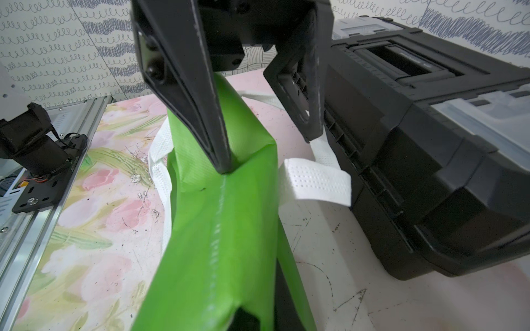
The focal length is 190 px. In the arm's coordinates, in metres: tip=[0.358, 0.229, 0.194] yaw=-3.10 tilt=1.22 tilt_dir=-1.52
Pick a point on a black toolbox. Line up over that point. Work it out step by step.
Black toolbox: at (440, 181)
Spot straight below the gripper: (264, 315)
Error right in the image ≈ 0.138 m
Error up in the image ≈ 0.062 m
Image right, in the arm's axes = (cos(yaw), sin(yaw)) = (cos(-3.10), sin(-3.10)) = (-0.999, -0.042)
Image up, in the arm's axes = (-sin(yaw), cos(yaw)) = (0.042, -0.999)
Move = error right · image right + error up · image up = 0.138 · (-0.999, -0.042) + 0.062 · (0.042, -0.999) = (-0.135, -0.068) m
Target = tip + move = (0.358, 0.229) + (-0.135, -0.068) = (0.223, 0.161) m
Distance to move = √((-0.135)² + (-0.068)²) = 0.151 m
Lined up before the move (within 0.02 m)? 0.151 ≥ 0.02, so no
